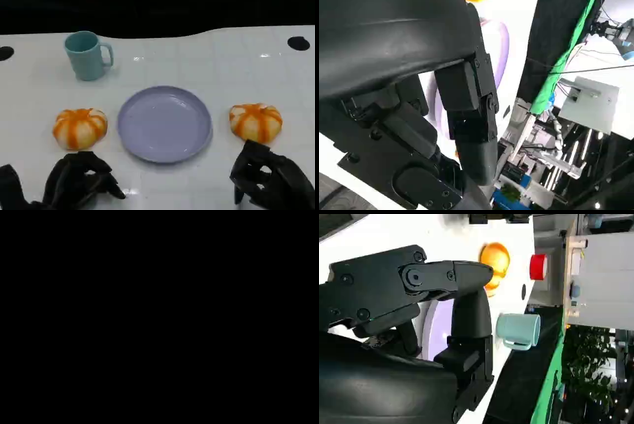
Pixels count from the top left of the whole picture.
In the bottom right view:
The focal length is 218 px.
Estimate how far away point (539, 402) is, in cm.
89.0
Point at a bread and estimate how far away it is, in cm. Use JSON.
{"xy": [496, 262], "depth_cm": 41.1}
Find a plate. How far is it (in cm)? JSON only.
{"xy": [440, 326], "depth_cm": 32.3}
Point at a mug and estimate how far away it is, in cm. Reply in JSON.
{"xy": [517, 330], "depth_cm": 52.2}
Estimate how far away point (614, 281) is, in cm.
196.0
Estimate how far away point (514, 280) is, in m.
0.638
